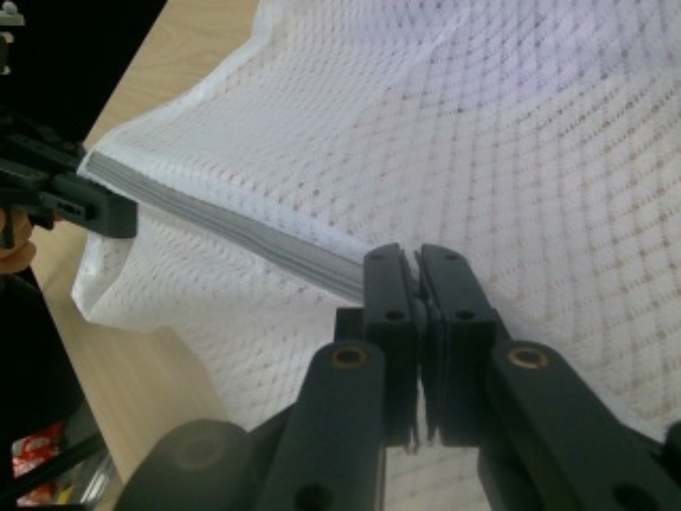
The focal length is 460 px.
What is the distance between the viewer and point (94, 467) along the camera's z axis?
147.0 cm

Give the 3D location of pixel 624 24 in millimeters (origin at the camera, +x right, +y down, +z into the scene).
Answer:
(82, -66, 127)

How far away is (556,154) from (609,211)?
2.6cm

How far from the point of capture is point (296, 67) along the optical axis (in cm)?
23.0

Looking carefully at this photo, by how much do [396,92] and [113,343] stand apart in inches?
9.22

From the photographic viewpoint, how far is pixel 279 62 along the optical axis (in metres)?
0.238

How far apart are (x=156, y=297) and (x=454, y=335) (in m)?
0.159

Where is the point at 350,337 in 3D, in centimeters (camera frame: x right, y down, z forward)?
(0.2, 1.4, 8.1)

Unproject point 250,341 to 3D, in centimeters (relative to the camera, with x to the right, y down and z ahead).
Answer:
(-3.7, 3.6, 19.5)

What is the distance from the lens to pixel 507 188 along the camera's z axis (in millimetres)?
145

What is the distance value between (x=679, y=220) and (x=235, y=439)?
120mm

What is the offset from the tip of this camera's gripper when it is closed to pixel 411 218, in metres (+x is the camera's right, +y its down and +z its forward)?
(0.007, -0.018, 0.036)

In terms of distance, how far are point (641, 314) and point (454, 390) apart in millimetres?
70

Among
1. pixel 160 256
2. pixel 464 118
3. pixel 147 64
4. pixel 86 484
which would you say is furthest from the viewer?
pixel 86 484

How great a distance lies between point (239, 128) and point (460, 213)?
11.5 cm

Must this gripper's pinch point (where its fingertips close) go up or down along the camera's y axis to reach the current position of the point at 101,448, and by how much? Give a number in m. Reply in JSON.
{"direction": "down", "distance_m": 0.566}

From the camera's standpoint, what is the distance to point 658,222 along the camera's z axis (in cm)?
11.8

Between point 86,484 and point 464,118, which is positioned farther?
point 86,484

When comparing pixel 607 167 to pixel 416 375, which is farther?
pixel 607 167

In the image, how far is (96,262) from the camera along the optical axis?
8.10 inches

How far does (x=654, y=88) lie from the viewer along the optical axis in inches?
4.82

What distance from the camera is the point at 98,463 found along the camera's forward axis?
4.777 feet

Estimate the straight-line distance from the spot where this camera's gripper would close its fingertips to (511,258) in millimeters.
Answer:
33

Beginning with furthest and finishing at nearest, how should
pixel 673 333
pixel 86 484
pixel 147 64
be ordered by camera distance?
pixel 86 484 → pixel 147 64 → pixel 673 333

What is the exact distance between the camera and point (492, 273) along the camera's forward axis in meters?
0.123

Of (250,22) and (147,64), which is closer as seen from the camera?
(250,22)

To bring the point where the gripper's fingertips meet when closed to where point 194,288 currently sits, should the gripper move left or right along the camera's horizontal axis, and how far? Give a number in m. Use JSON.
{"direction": "left", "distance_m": 0.075}
